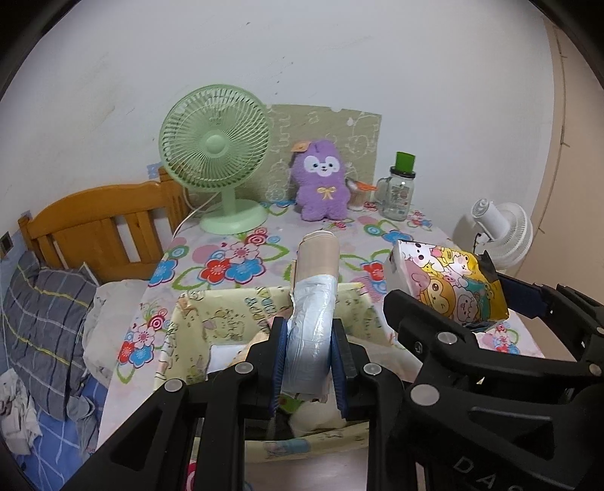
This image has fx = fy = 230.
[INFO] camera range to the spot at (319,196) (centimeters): 53.7
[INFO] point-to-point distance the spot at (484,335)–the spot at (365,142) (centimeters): 57.7
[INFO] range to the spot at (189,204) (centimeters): 60.8
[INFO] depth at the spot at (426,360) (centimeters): 6.0
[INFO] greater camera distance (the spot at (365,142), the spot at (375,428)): spot at (365,142)
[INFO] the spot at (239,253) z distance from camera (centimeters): 44.4
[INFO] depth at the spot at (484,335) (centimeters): 28.8
